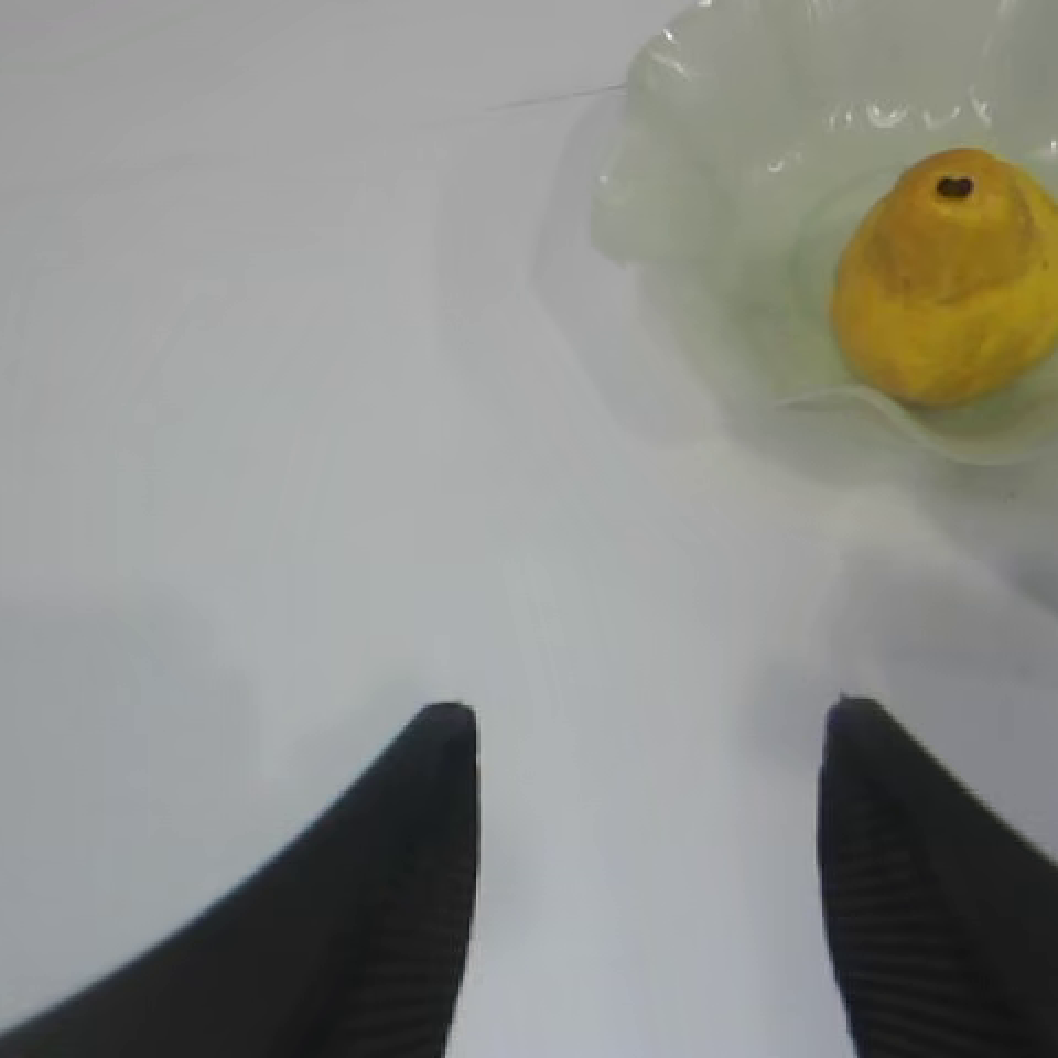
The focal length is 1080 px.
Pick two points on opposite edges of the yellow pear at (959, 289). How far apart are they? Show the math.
Real size ≈ 6.8 cm
Endpoints: (873, 210), (1038, 362)
Size in the image = √((1038 − 873)² + (362 − 210)²) = 224 px
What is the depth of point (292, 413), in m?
0.38
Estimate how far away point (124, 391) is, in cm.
39.0
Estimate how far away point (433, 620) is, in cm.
33.2
